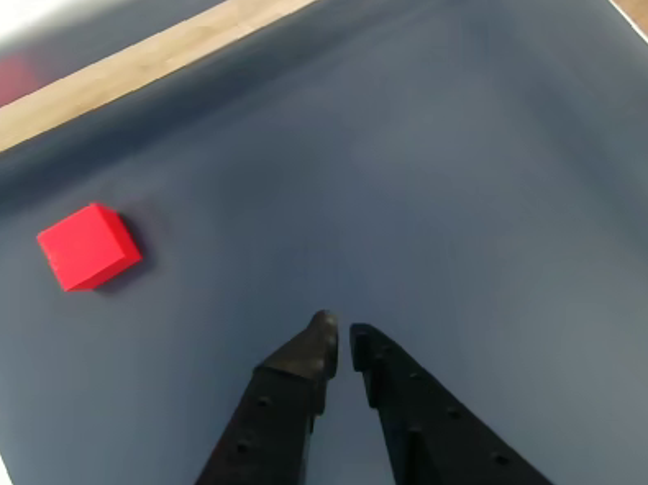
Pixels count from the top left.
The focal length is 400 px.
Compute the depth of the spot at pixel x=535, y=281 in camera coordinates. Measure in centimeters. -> About 24.3 centimeters.
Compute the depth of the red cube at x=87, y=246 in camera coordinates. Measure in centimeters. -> About 17.6 centimeters.
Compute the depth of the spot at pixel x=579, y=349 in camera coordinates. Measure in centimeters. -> About 24.0 centimeters.
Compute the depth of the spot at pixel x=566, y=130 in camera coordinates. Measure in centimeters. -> About 26.2 centimeters.
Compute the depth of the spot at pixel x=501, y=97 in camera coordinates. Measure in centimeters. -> About 25.9 centimeters.
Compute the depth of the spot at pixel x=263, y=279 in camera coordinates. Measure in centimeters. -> About 21.7 centimeters.
